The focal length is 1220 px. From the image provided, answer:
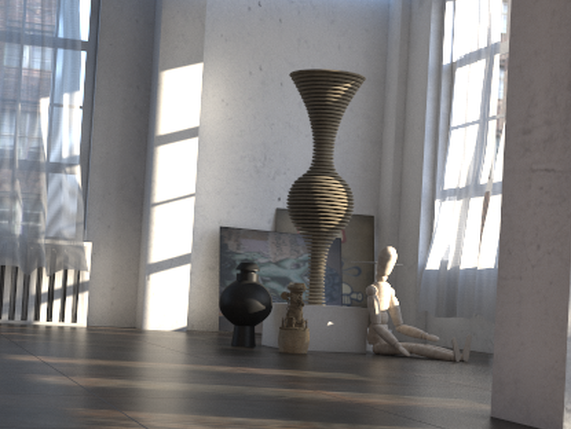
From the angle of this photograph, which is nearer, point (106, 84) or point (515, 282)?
point (515, 282)

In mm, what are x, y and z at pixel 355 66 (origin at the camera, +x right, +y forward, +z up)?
(791, 13744, 1665)

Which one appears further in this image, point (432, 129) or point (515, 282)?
point (432, 129)

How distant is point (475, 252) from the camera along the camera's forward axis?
11271 mm

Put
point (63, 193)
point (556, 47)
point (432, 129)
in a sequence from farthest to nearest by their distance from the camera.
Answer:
1. point (432, 129)
2. point (63, 193)
3. point (556, 47)

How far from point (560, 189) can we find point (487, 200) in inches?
294

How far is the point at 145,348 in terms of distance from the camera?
8.73 metres

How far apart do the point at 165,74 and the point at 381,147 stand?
8.75ft

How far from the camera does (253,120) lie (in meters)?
13.4

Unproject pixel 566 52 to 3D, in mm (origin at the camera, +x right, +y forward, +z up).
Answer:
(1049, 4544, 604)

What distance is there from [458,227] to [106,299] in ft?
12.5

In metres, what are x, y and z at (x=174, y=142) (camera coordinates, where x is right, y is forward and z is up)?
(-1.16, 12.70, 0.75)

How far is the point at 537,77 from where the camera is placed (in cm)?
474

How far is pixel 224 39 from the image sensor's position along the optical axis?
1331cm

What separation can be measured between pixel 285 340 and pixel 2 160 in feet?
14.3

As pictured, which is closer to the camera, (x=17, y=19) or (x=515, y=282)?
(x=515, y=282)

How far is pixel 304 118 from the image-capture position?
13535mm

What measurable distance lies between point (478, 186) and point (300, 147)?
2.68 m

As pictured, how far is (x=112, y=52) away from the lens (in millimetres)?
12933

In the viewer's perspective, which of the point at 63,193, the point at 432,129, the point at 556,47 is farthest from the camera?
the point at 432,129

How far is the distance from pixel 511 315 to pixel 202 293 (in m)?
8.51

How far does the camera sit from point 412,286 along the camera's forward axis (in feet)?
42.4

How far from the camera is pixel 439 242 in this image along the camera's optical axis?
1206cm
